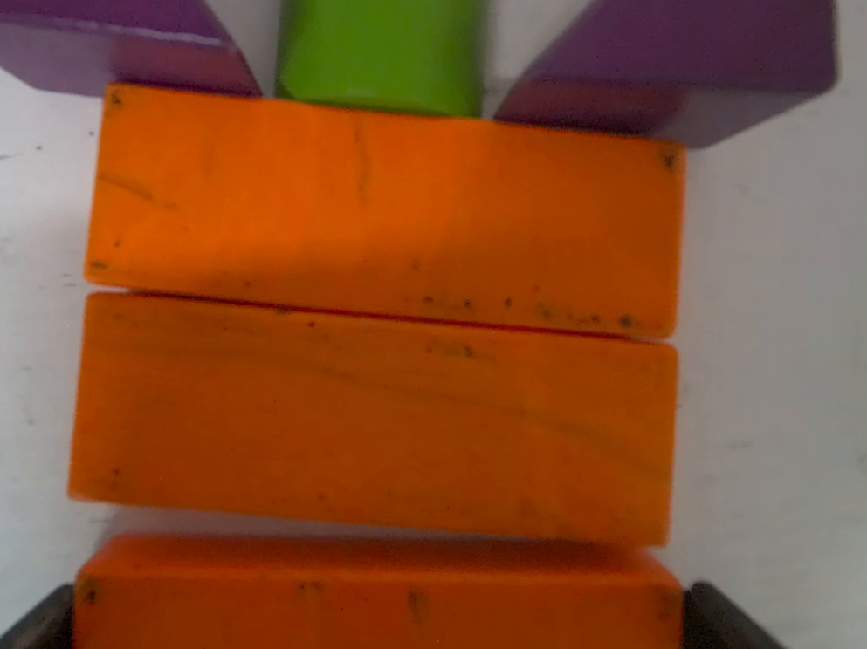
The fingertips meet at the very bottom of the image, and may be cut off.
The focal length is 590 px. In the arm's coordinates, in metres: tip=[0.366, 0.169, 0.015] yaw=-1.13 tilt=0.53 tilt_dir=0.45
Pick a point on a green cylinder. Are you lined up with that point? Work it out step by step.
Green cylinder: at (381, 0)
Going straight down, the gripper lands at: (388, 617)
Gap right in the picture ≈ -0.002 m
Gap up in the picture ≈ 0.089 m
Picture right, in the arm's axes = (cos(yaw), sin(yaw)) = (cos(-1.13), sin(-1.13)) = (0.427, -0.904)
Picture up, in the arm's axes = (-sin(yaw), cos(yaw)) = (0.904, 0.427)
Move = gap right × picture right + gap up × picture up = -0.002 × (0.427, -0.904) + 0.089 × (0.904, 0.427) = (0.080, 0.040) m
Target = tip + move = (0.366, 0.169) + (0.080, 0.040) = (0.446, 0.209) m
Distance to move = √(0.080² + 0.040²) = 0.089 m
Lined up (within 0.02 m)? 0.089 ≥ 0.02, so no
